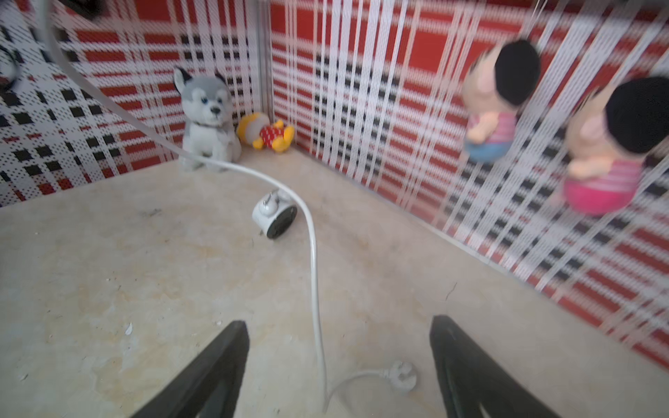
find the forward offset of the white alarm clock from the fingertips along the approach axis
32.6 centimeters
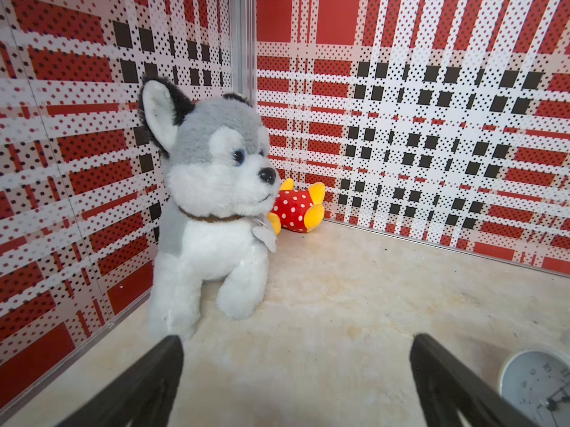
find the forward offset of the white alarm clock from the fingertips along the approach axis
3.8 centimeters
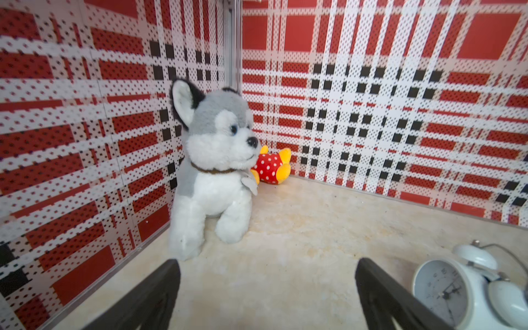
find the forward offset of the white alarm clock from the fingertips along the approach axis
4.1 centimeters
